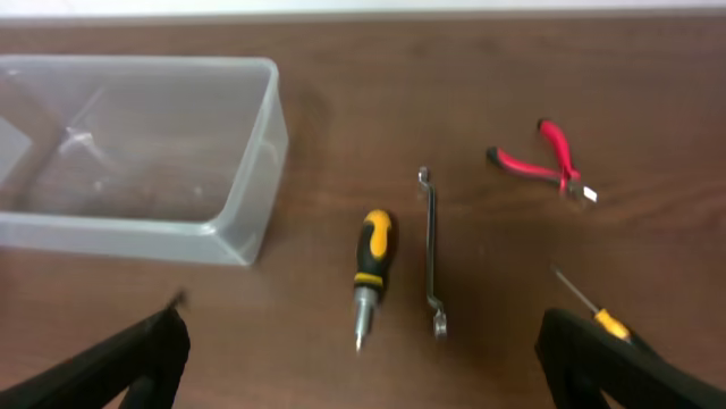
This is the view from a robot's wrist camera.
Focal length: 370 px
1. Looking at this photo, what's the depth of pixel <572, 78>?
431 millimetres
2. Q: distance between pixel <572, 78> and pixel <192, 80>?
420 millimetres
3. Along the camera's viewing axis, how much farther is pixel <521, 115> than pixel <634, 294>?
108 millimetres
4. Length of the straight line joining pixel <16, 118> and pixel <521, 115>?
568 millimetres
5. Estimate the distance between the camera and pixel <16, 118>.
412 millimetres
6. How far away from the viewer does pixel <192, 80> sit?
353 millimetres
